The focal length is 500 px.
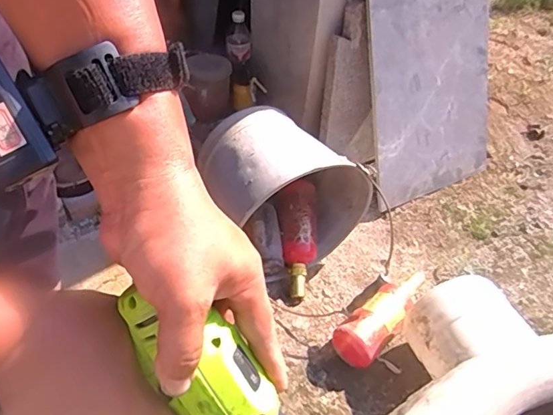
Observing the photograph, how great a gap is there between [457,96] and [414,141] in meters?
0.153

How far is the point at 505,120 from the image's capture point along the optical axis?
142.6cm

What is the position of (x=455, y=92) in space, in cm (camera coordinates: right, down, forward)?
(41.1, -26.8, 115.4)

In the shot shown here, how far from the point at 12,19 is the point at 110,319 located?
181mm

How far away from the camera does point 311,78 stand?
1111 mm

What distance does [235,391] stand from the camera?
0.296 meters

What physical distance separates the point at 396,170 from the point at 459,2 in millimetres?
408

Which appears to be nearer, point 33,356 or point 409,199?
point 33,356

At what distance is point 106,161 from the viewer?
0.869ft

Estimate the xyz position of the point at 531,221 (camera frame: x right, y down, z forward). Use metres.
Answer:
(0.568, 0.028, 1.144)

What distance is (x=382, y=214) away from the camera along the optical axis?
3.822 feet

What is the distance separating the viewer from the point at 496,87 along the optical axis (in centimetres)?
151.9

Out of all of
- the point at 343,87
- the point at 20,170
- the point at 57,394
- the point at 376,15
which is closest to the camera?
the point at 20,170

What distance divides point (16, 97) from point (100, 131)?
0.147ft

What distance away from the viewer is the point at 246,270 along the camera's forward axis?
29.3cm

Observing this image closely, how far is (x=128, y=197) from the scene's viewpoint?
0.263 m

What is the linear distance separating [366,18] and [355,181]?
0.338m

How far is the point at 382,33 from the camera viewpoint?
101.5 centimetres

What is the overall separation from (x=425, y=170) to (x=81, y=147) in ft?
3.371

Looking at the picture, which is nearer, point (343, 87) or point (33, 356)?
point (33, 356)

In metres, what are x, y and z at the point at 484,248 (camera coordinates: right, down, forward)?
(0.439, 0.085, 1.087)

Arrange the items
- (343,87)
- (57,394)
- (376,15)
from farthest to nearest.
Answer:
(343,87)
(376,15)
(57,394)
